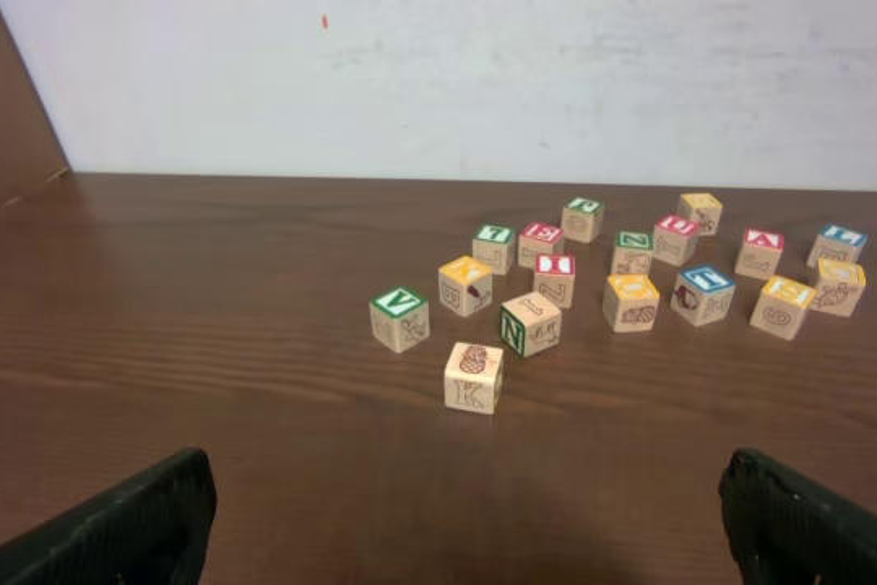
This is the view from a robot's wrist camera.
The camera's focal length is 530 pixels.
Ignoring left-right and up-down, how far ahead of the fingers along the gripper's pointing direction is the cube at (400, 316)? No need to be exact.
24 centimeters ahead.

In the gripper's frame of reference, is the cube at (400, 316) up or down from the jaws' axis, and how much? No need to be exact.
The TCP, moving up or down in gripper coordinates to center on the cube at (400, 316), needs to go 10 centimeters down.

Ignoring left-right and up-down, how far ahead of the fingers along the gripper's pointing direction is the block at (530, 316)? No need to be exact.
24 centimeters ahead.

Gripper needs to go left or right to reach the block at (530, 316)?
Right, I think.

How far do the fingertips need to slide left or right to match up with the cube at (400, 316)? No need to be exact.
4 centimeters left, approximately.

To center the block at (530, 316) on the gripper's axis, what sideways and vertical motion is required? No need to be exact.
Move the gripper 4 centimeters right and 9 centimeters down.

